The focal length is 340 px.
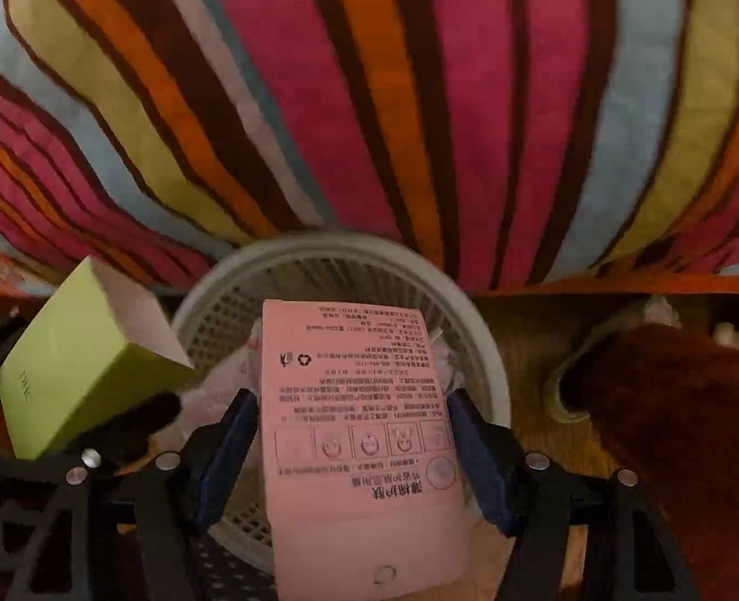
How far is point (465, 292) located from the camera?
10.63 inches

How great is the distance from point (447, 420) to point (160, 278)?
28.5 cm

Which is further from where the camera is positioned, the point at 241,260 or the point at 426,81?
the point at 241,260

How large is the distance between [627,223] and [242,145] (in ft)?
0.688

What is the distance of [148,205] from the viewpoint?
171mm

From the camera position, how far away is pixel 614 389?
224mm

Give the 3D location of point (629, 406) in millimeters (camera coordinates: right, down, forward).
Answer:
(201, 79, 193)

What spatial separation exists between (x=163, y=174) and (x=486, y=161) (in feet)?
0.534

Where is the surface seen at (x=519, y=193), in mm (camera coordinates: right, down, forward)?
(75, -53, 150)

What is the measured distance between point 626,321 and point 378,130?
38.2 centimetres

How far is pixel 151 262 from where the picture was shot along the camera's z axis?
0.244 m

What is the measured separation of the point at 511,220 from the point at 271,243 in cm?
14.9

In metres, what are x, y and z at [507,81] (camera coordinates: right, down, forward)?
(0.050, -0.078, 0.095)

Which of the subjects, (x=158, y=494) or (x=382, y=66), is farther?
(x=382, y=66)

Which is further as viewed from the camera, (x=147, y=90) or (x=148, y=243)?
(x=148, y=243)

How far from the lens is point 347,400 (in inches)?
4.42

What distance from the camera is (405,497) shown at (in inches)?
3.85

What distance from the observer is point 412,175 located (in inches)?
5.89

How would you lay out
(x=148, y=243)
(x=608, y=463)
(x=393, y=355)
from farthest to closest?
(x=608, y=463), (x=148, y=243), (x=393, y=355)

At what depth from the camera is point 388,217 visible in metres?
0.184

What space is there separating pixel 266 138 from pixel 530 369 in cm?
38.2

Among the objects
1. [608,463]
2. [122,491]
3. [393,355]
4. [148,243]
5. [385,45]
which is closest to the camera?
[122,491]

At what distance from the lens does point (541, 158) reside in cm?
12.6
